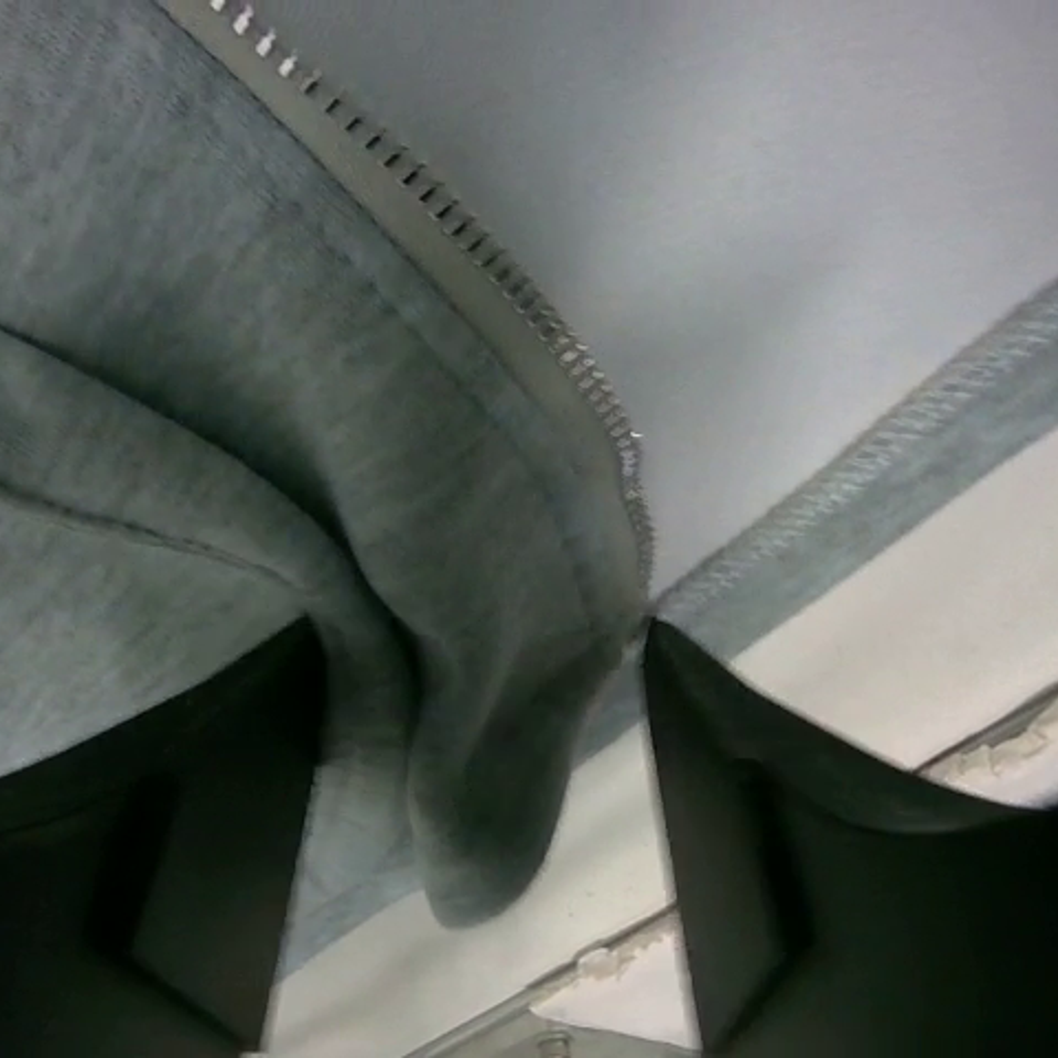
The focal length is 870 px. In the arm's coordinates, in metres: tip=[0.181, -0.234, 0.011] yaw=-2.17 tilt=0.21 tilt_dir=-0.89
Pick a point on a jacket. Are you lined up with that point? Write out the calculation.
Jacket: at (494, 750)
Where the gripper would land: (485, 637)
Offset right in the image ≈ 0.001 m
Offset up in the image ≈ -0.012 m
Image right, in the arm's axes = (cos(yaw), sin(yaw)) = (cos(-2.17), sin(-2.17)) = (-0.564, -0.826)
Image up, in the arm's axes = (-sin(yaw), cos(yaw)) = (0.826, -0.564)
Move = offset right × image right + offset up × image up = 0.001 × (-0.564, -0.826) + (-0.012) × (0.826, -0.564) = (-0.010, 0.006) m
Target = tip + move = (0.181, -0.234) + (-0.010, 0.006) = (0.171, -0.228) m
Distance to move = √((-0.010)² + 0.006²) = 0.012 m
Lined up (within 0.02 m)? 0.012 < 0.02, so yes
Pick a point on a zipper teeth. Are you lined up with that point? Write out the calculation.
Zipper teeth: at (472, 243)
Where the gripper would land: (485, 637)
Offset right in the image ≈ 0.001 m
Offset up in the image ≈ 0.069 m
Image right, in the arm's axes = (cos(yaw), sin(yaw)) = (cos(-2.17), sin(-2.17)) = (-0.564, -0.826)
Image up, in the arm's axes = (-sin(yaw), cos(yaw)) = (0.826, -0.564)
Move = offset right × image right + offset up × image up = 0.001 × (-0.564, -0.826) + 0.069 × (0.826, -0.564) = (0.056, -0.040) m
Target = tip + move = (0.181, -0.234) + (0.056, -0.040) = (0.237, -0.274) m
Distance to move = √(0.056² + (-0.040)²) = 0.069 m
Lined up (within 0.02 m)? 0.069 ≥ 0.02, so no
